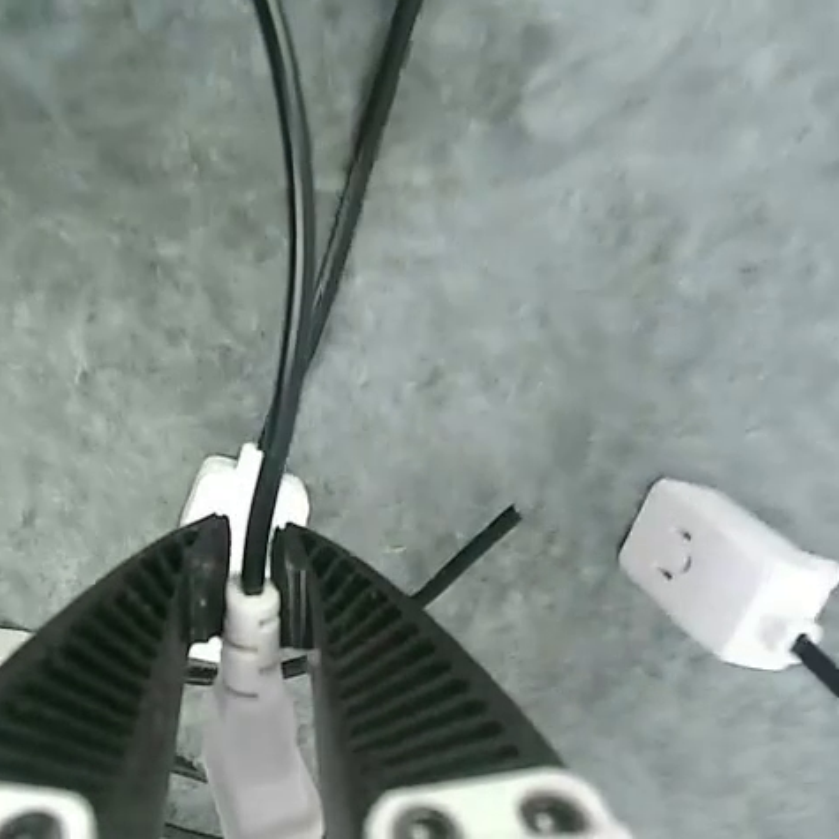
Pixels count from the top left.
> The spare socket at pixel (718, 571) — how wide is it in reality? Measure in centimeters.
3.4 cm
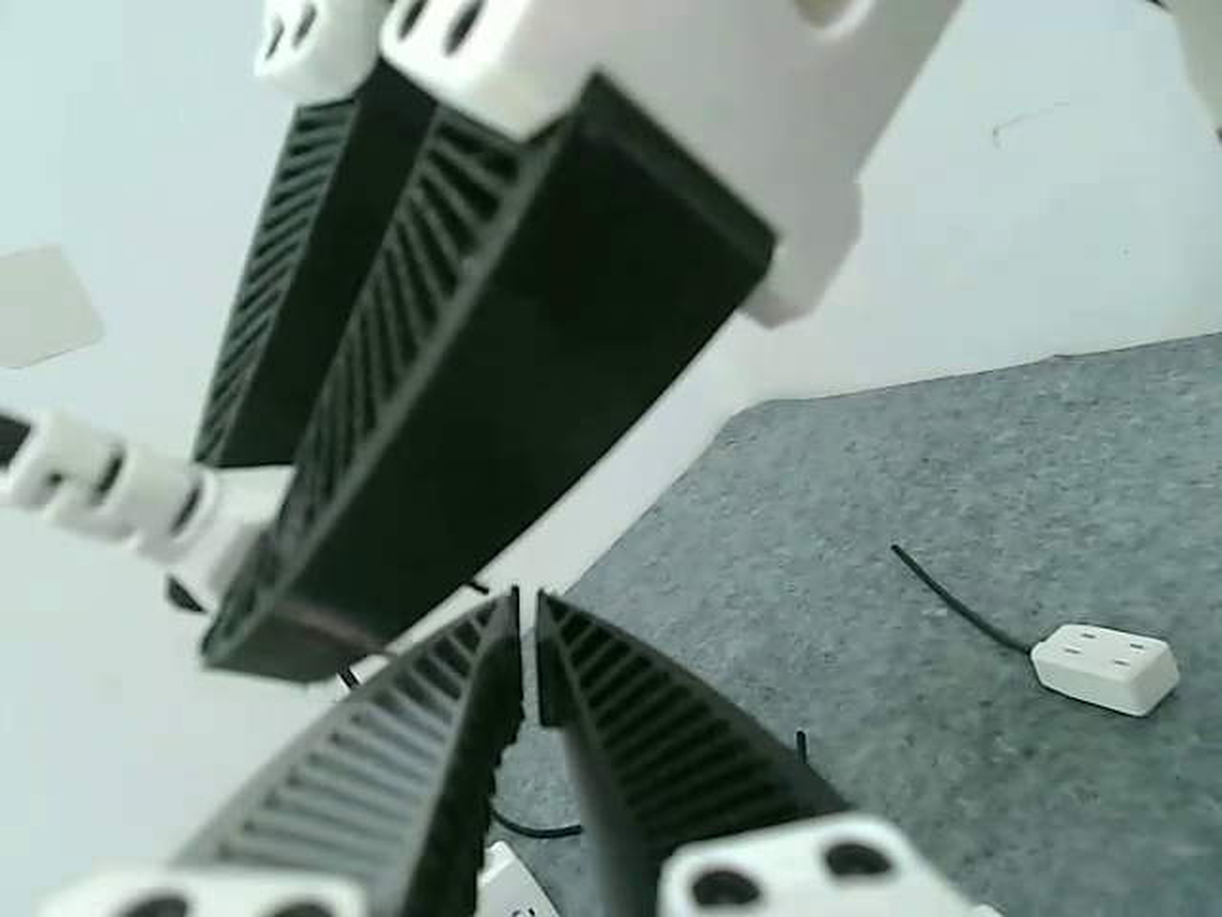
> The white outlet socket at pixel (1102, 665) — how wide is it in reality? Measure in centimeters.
3.3 cm
